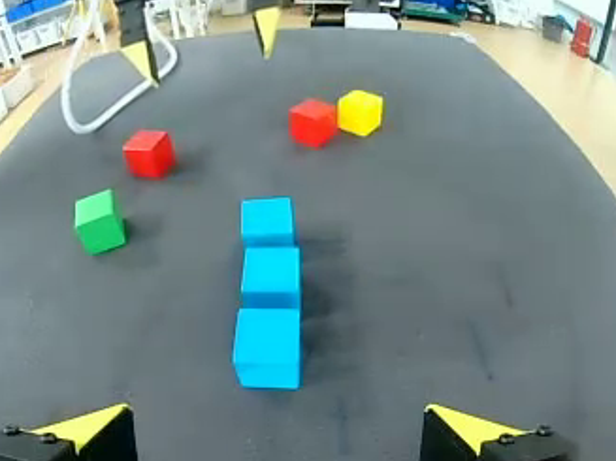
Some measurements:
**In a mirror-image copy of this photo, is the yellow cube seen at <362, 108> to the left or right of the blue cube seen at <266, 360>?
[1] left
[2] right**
[1]

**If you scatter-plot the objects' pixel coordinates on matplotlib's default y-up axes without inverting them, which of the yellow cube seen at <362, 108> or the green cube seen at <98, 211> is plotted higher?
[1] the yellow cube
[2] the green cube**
[2]

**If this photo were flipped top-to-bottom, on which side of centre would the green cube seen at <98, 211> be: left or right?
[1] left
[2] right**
[1]

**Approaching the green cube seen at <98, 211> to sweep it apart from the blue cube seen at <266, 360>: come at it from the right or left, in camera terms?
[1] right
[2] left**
[1]

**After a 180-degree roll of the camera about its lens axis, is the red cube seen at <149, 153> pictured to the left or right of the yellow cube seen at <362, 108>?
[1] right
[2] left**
[1]

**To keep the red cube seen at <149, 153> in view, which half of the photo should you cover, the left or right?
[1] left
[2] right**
[2]

